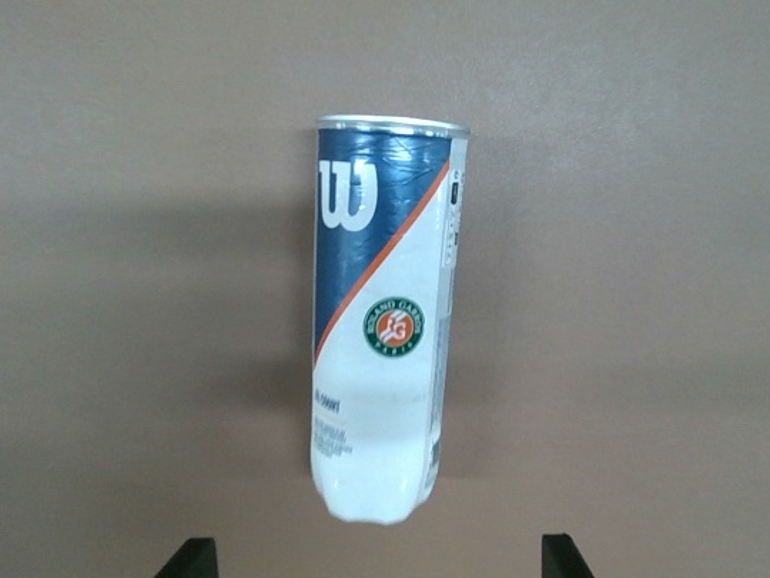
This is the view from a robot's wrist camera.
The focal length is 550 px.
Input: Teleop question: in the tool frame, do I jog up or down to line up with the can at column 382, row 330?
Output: Up.
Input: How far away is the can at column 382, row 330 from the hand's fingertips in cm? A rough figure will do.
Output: 12 centimetres.
